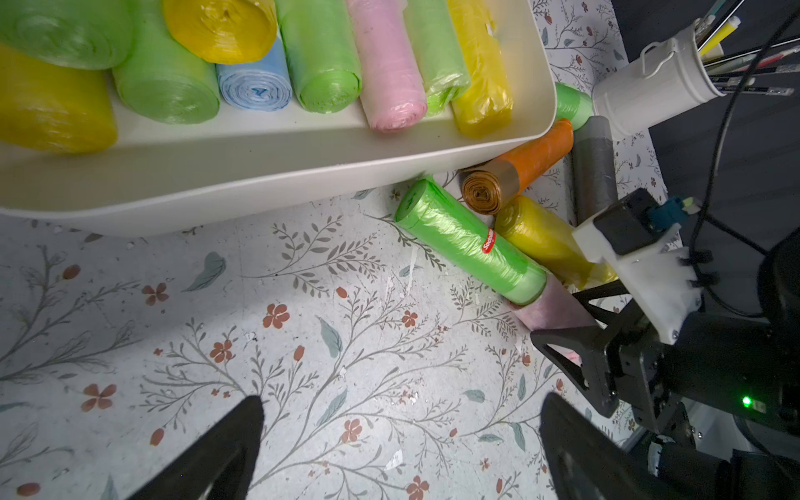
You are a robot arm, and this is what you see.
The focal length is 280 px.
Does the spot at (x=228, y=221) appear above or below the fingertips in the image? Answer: above
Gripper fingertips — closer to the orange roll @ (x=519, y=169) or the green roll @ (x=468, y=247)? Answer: the green roll
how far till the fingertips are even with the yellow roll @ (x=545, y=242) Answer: about 17.8 centimetres
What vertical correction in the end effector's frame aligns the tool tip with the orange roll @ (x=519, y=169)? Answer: up by 3.3 centimetres
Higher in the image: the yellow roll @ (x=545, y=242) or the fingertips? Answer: the yellow roll @ (x=545, y=242)
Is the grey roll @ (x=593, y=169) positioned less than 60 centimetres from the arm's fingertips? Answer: yep
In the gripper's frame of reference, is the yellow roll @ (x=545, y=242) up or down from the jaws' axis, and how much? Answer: down by 2.6 centimetres
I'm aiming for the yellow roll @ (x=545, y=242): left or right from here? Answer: right
